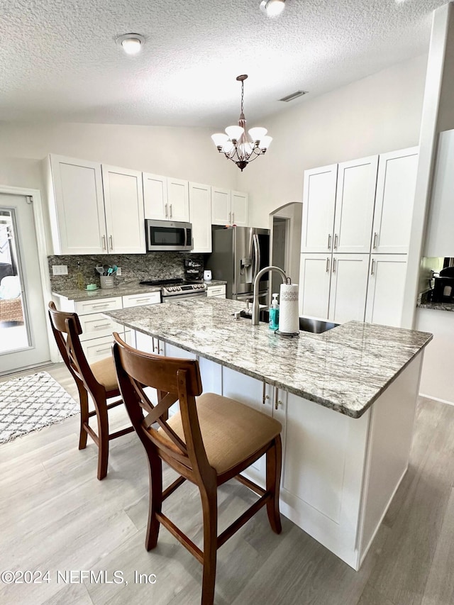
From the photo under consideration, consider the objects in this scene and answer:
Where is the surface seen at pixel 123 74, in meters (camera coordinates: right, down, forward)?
(-0.87, -1.91, 2.47)

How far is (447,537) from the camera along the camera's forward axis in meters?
1.44

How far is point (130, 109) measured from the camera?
3.30 m

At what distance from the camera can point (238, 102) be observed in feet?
12.0

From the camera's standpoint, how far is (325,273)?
3576mm

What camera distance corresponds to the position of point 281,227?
5195 mm

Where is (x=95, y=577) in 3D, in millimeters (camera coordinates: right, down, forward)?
(-570, 1193, 1279)

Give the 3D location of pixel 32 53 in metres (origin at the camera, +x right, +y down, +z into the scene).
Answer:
(-1.32, -1.69, 2.01)

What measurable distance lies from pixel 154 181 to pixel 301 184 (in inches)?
82.6

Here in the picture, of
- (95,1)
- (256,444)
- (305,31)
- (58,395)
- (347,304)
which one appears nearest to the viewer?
(256,444)

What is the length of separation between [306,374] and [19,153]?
370cm

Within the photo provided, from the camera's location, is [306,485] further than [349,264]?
No

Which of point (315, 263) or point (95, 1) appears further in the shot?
point (315, 263)

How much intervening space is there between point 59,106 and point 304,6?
234cm

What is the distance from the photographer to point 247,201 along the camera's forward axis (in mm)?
5090

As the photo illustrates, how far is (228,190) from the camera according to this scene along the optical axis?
4.73m

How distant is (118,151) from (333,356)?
382 cm

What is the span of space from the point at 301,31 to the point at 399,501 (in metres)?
3.39

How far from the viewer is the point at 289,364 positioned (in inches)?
48.8

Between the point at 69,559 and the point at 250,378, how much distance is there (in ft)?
3.84

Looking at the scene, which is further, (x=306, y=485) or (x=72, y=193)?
(x=72, y=193)

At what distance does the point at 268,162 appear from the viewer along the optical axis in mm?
4703

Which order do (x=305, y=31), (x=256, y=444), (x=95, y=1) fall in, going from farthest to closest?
(x=305, y=31), (x=95, y=1), (x=256, y=444)
